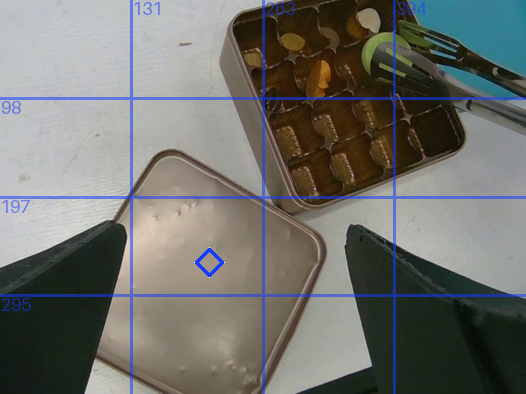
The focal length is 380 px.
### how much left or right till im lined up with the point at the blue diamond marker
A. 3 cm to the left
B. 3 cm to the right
A. 3 cm to the left

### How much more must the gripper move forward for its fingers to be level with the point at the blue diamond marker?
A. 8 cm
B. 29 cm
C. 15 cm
A. 8 cm

